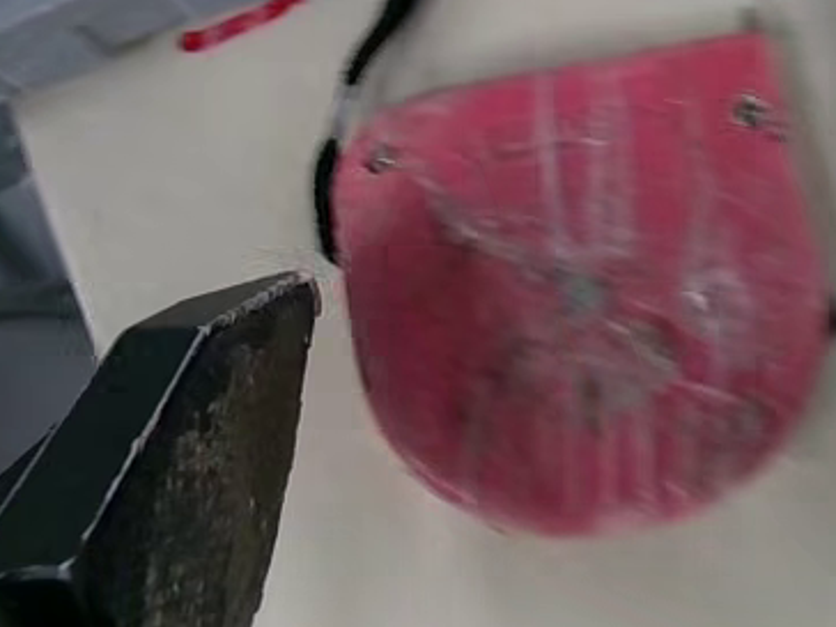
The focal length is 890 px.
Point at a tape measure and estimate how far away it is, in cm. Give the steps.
Pixel: (582, 292)
Opposite edges: (355, 344), (825, 250)
Size in the image = sqrt((825 - 355)^2 + (344 - 250)^2) = 479 px
Physical size: about 5.8 cm
Distance from the camera = focal length * physical size / size in the image = 890 * 5.8 / 479 = 10.8 cm
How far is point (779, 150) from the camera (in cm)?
11.2
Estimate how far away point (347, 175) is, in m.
0.11
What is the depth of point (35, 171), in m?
0.12
